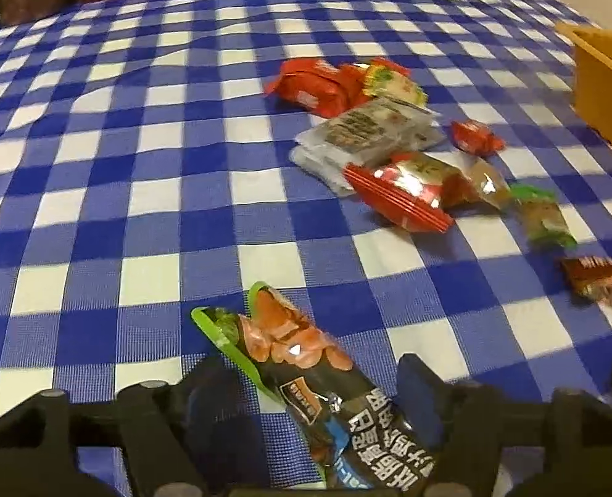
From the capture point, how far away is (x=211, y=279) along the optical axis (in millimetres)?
200

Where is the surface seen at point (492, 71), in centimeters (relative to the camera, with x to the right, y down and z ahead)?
(16.0, -15.3, 35.3)

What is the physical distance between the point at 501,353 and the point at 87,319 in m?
0.175

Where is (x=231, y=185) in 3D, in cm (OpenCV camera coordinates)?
(-4.0, -3.3, 24.2)

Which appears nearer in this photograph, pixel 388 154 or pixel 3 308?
pixel 3 308

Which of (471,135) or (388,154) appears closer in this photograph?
(388,154)

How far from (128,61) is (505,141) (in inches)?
11.80

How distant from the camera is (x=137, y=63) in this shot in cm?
34.1

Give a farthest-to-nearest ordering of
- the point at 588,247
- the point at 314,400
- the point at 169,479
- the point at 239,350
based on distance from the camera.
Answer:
the point at 588,247
the point at 239,350
the point at 314,400
the point at 169,479

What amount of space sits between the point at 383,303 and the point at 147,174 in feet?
0.483

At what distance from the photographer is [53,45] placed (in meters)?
0.373

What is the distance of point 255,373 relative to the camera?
0.521ft

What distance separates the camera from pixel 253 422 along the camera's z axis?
0.509ft

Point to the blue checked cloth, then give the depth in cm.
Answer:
(49, 170), 24.5 cm

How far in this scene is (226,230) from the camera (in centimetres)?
22.0

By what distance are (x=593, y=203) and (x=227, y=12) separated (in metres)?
0.379

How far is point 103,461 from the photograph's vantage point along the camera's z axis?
136mm

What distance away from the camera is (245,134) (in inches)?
10.79
